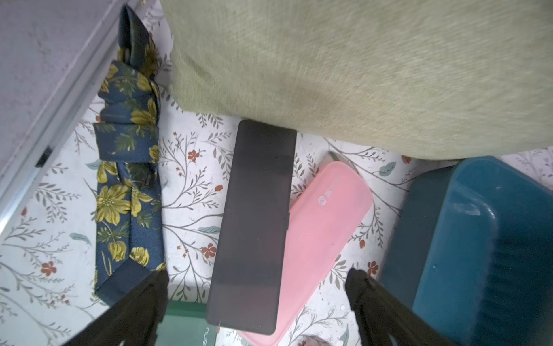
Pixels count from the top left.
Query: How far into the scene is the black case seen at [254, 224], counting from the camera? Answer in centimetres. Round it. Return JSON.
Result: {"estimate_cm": 20}
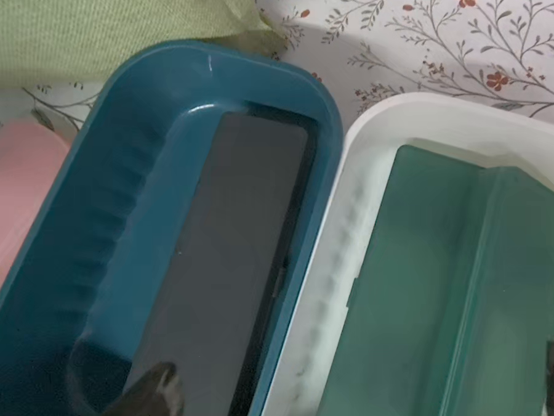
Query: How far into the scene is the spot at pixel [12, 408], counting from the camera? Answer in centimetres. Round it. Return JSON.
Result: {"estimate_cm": 29}
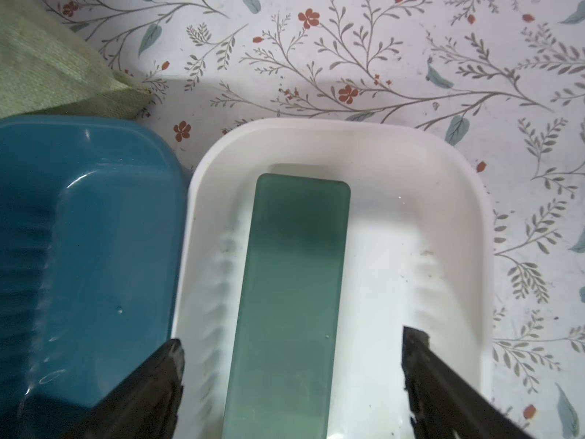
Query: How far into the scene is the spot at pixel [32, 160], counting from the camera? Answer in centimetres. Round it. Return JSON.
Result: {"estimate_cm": 19}
